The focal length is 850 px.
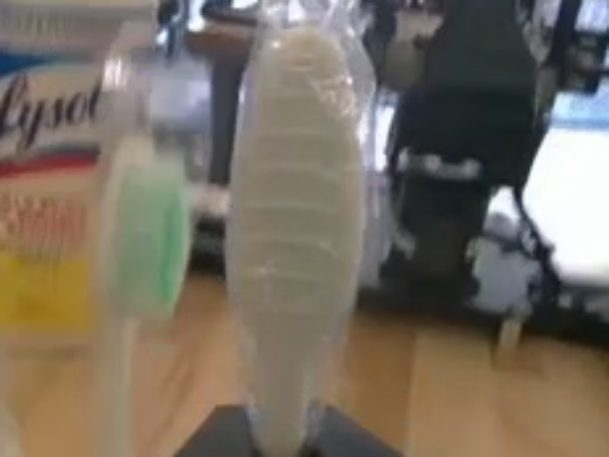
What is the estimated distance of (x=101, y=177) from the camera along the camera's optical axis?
0.425 metres

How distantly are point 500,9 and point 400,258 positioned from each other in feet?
0.536

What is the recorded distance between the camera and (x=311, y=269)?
91mm

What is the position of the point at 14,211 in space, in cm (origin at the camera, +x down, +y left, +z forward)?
(-0.9, 14.6, 41.4)

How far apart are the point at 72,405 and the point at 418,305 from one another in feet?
0.785

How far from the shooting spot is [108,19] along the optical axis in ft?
1.320

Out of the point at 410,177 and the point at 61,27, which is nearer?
the point at 61,27

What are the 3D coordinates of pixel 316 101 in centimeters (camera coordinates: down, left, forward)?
(-1.3, -0.1, 9.1)

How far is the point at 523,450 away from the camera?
42.9 cm

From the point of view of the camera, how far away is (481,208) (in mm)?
558

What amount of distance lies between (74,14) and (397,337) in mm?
270

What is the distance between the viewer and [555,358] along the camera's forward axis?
533 mm

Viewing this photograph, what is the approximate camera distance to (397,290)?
1.807ft

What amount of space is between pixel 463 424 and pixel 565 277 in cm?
20.0

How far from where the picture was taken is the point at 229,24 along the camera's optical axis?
191.6 centimetres

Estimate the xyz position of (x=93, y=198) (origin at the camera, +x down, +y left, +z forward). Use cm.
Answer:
(-1.5, 10.9, 42.8)

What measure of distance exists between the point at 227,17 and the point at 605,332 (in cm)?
156.7

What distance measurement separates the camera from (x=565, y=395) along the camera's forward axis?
0.490 metres

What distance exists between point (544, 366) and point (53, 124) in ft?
1.042
